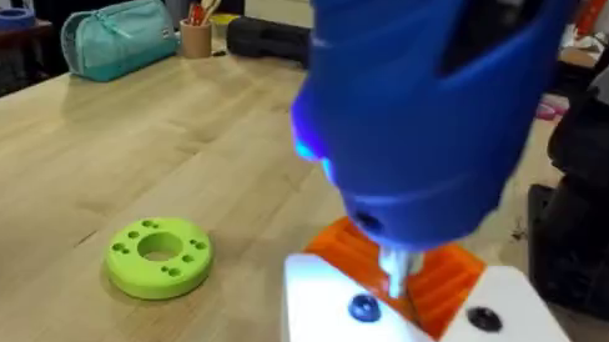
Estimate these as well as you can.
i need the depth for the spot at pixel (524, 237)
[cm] That's 48.9 centimetres.
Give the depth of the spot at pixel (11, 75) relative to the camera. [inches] That's 109.7 inches.
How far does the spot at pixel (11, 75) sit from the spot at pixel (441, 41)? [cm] I get 334.6 centimetres.
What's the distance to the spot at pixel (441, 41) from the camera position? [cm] It's 9.2 centimetres away.
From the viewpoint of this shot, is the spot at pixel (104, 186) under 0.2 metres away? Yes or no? no
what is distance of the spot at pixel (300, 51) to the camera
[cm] I'd estimate 84.9 centimetres.
